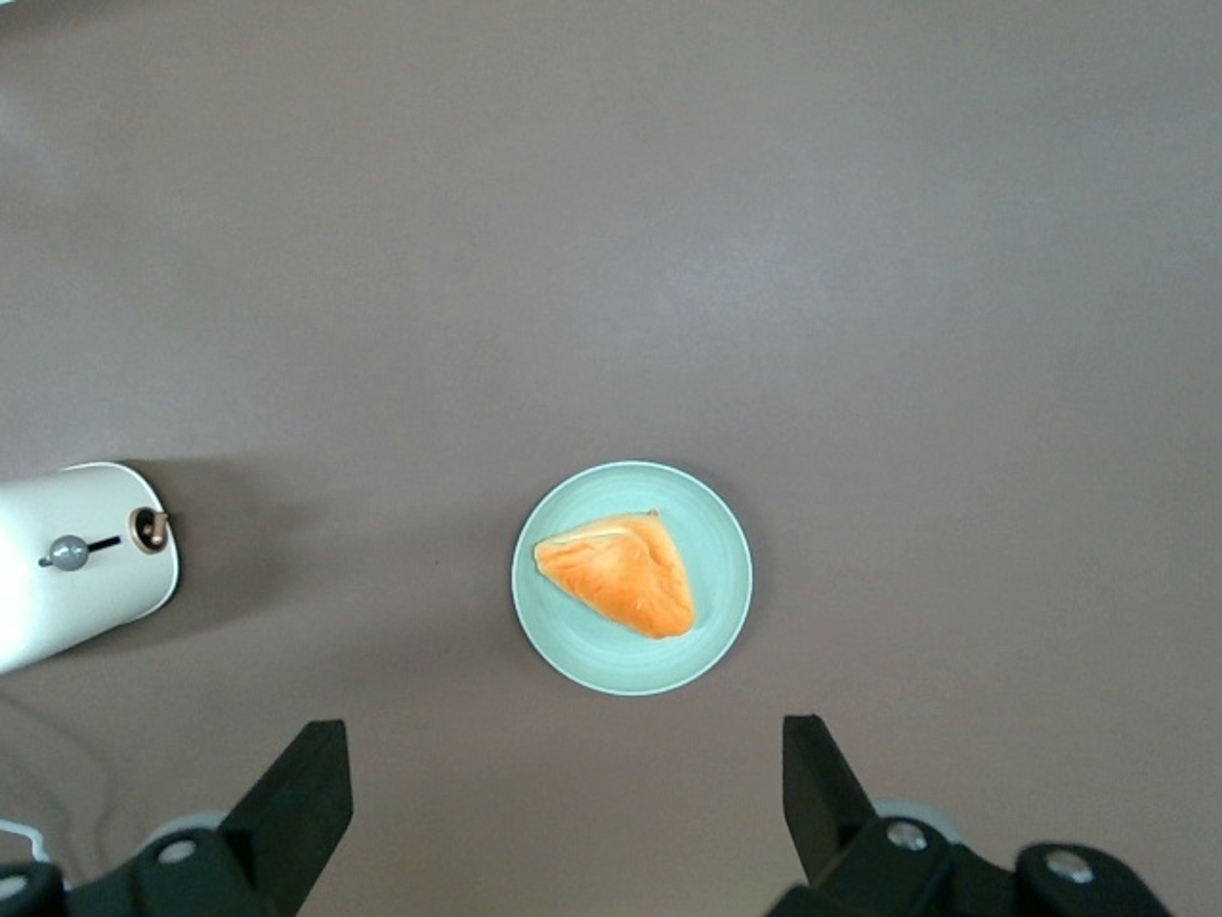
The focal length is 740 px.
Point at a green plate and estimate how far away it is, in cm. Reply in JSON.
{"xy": [596, 650], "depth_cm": 62.7}
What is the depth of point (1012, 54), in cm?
58.6
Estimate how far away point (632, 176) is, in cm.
60.0
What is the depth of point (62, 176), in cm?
60.6
